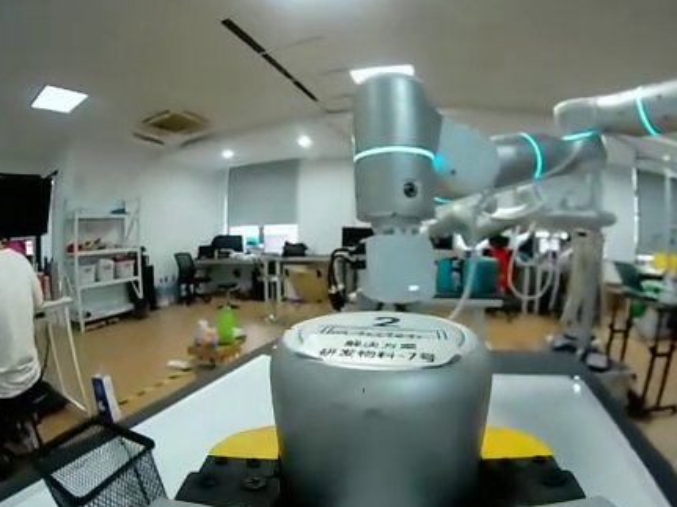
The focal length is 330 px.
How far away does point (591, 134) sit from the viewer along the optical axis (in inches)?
19.56

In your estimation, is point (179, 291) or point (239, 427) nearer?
point (239, 427)

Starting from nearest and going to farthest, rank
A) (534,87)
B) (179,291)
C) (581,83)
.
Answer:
(581,83) → (534,87) → (179,291)

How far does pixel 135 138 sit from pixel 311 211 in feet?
10.25

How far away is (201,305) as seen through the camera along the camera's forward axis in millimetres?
4947

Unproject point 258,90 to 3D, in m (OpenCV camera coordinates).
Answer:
(-0.907, -1.760, 3.220)

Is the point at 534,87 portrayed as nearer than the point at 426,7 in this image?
No

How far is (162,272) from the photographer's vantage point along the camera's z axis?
4.88m

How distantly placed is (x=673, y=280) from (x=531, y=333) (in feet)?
6.80

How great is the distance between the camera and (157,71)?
2476 millimetres

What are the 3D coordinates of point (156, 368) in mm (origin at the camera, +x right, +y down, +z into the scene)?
(-1579, 910, 2400)

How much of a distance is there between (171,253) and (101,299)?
1.54m

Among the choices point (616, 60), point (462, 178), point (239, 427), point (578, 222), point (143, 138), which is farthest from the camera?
point (143, 138)

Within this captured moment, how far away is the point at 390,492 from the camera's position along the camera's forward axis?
5.7 cm

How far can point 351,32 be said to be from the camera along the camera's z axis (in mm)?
2217

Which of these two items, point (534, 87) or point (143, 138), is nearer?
point (534, 87)

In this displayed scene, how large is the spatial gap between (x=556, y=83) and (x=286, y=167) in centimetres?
428.3

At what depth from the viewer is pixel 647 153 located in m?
2.85

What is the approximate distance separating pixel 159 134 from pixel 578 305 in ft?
17.05

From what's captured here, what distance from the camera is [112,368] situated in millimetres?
2273

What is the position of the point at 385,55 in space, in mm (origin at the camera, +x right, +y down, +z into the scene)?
(351, -1775, 2571)

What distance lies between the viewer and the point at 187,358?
2.67m

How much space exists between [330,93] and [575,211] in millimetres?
2800
